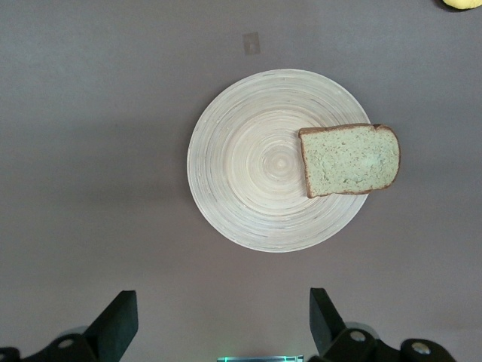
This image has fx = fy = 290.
> How far back from the lens is the plate at pixel [246, 167] in centimeters? Digits only.
49
> The bread at pixel [350, 158] — how far ahead of the fingertips along the approach axis in centimeters? Digits only.
29
> pointing at the bread at pixel [350, 158]: required horizontal and vertical move
I need it in centimeters. Digits only. Use signs: + is right and up.
[+17, +8]
> Using the camera on the wrist, should the hand be nudged up or down to point right at the plate at pixel [246, 167]?
up
> Is the plate at pixel [246, 167] rightward of where the gripper currently is?
yes
